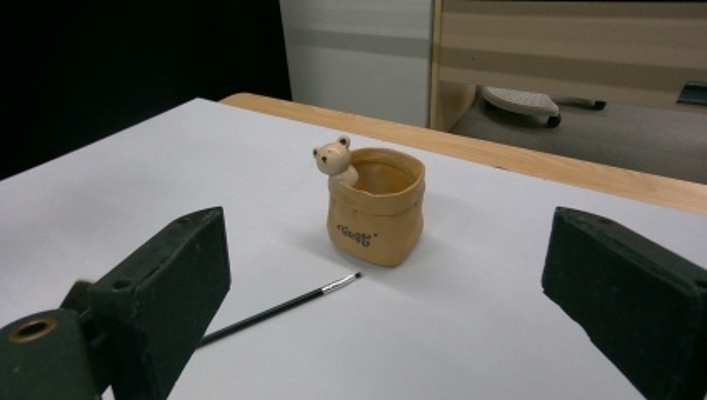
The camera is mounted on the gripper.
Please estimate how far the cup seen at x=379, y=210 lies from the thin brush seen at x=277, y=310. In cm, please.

About 10.9 cm apart.

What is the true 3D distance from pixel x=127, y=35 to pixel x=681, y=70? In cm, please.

roughly 173.7 cm

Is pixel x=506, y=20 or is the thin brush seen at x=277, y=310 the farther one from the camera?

Pixel x=506, y=20 sits farther back.

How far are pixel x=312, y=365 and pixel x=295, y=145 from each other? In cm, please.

Around 32.1 cm.

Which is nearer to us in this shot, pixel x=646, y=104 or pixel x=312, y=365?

Pixel x=312, y=365 is closer.

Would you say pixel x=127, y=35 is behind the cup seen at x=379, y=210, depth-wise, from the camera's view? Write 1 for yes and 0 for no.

1

